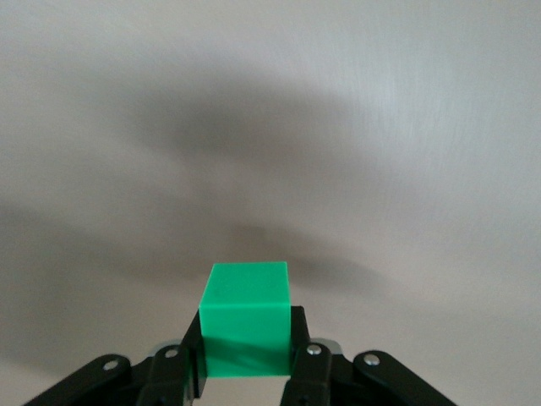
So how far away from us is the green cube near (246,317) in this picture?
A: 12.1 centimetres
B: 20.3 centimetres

A

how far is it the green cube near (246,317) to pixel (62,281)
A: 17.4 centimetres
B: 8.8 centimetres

A

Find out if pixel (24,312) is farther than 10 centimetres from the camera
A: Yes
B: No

A

